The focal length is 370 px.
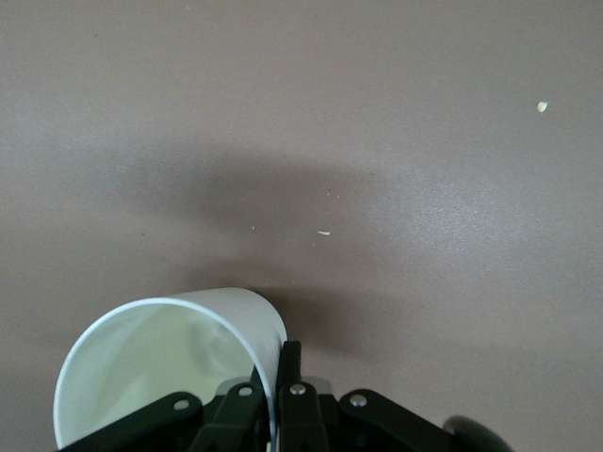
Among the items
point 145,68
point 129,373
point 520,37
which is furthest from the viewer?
point 145,68

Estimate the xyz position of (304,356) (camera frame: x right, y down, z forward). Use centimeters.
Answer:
(0.0, 7.1, 20.0)

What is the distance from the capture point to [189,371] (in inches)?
7.47

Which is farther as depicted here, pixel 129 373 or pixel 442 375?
pixel 442 375

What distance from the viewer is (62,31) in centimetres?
20.4

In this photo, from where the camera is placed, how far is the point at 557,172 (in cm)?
18.1

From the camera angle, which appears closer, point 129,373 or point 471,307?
point 129,373

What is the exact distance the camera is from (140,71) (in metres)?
0.201

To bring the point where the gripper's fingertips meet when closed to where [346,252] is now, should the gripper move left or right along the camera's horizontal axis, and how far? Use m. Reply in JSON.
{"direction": "right", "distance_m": 0.033}

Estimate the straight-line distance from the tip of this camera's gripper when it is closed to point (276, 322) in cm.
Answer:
2.6

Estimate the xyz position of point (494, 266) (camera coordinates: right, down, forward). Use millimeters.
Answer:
(98, 20, 187)

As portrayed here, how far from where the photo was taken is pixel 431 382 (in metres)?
0.194

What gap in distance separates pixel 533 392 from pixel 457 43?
184 mm

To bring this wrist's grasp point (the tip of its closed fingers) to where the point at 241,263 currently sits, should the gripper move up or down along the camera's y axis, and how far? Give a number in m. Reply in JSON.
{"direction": "up", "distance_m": 0.040}

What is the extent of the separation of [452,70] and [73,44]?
0.208 m

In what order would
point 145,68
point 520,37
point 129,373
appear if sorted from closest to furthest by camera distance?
point 129,373 < point 520,37 < point 145,68

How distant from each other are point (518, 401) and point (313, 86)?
0.649ft

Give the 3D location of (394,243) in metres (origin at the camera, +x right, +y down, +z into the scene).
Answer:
(0.047, 0.008, 0.192)

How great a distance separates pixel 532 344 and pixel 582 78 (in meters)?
0.135

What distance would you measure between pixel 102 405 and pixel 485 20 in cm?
24.6

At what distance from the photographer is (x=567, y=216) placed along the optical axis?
0.597 ft

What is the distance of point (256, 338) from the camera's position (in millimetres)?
128

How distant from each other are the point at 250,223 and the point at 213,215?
0.069 feet

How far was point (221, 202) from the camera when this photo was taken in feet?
0.656

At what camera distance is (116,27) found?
201mm

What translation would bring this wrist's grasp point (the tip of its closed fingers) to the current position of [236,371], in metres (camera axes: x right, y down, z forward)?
(-0.027, 0.020, 0.037)
